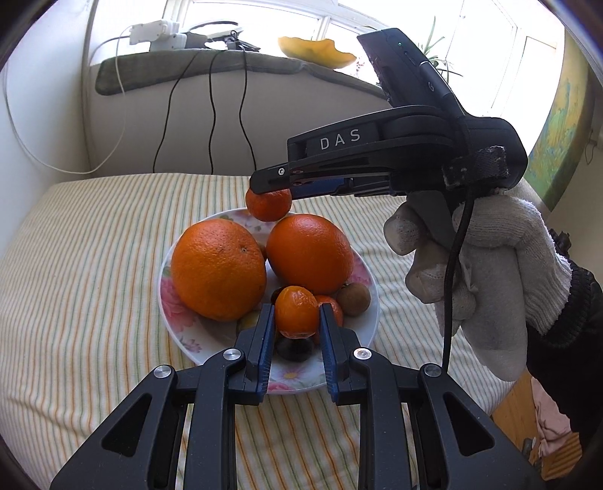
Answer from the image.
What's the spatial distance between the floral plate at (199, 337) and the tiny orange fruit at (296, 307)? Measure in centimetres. 8
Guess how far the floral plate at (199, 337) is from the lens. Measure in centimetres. 14
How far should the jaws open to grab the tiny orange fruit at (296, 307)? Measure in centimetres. 2
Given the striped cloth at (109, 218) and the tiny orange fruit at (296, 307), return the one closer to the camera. tiny orange fruit
